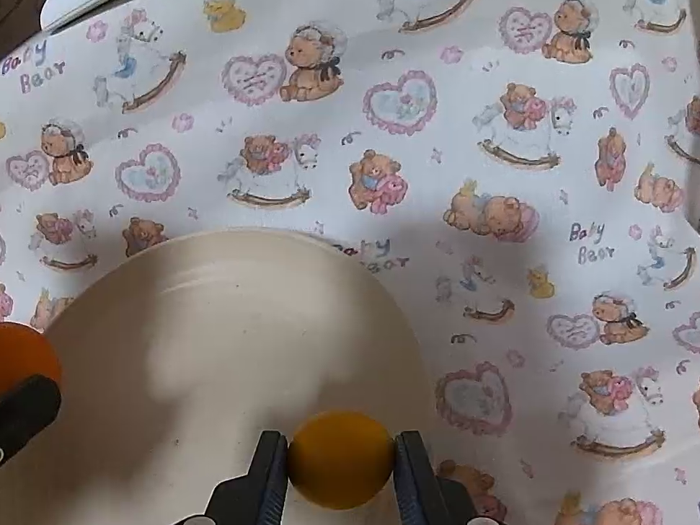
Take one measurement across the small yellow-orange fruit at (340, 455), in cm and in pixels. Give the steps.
True size ≈ 2.8 cm
Edges: (340, 411), (340, 510)
Size in pixels = 510 − 411 = 99 px
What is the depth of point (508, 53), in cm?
17.3
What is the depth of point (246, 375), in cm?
17.9
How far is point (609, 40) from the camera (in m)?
0.161
